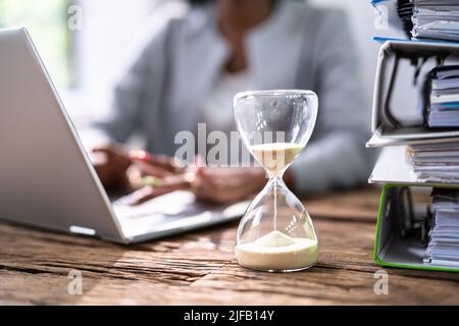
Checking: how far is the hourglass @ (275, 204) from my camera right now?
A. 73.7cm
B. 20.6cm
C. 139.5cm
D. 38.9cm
A.
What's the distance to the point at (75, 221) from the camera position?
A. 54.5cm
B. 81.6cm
B.
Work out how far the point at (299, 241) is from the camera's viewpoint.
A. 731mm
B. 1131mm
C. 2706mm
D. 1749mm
A.
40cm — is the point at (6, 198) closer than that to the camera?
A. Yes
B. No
B.
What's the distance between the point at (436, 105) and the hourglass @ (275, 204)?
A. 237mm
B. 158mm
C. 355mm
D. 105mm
B.
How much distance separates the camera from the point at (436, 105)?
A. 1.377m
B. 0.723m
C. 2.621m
B.
